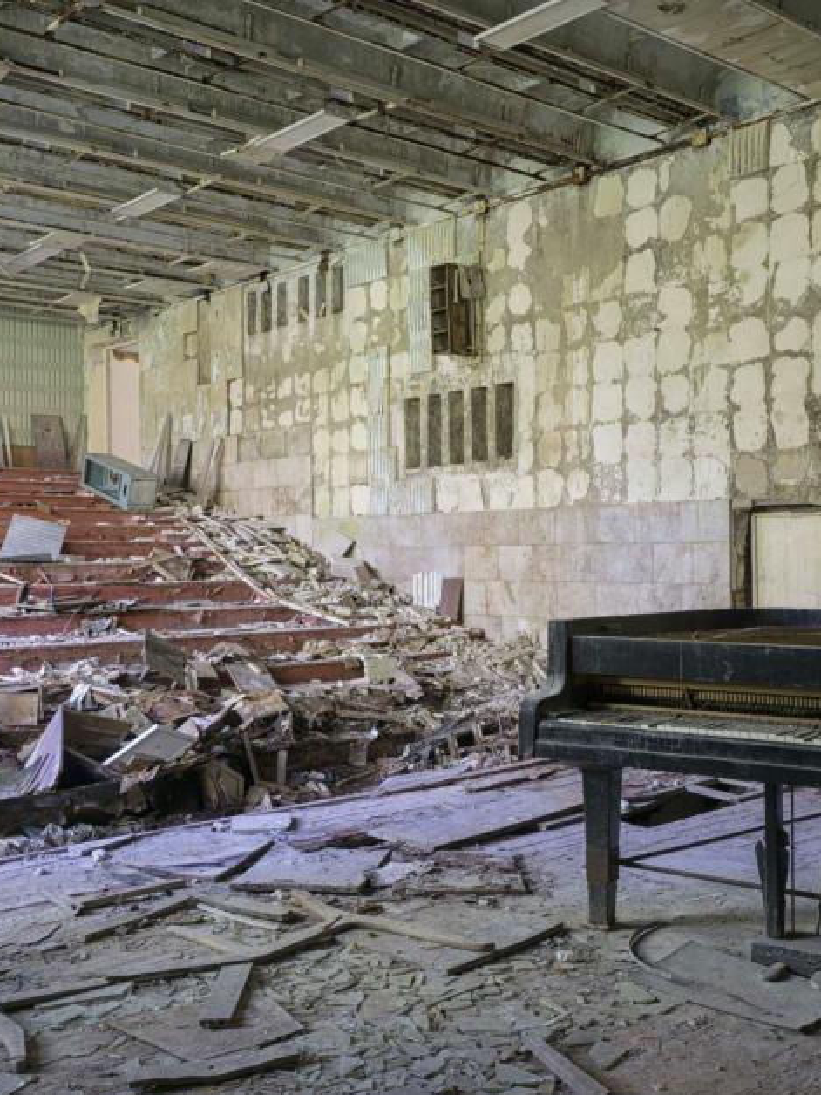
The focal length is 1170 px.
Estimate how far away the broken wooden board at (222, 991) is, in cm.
361.5
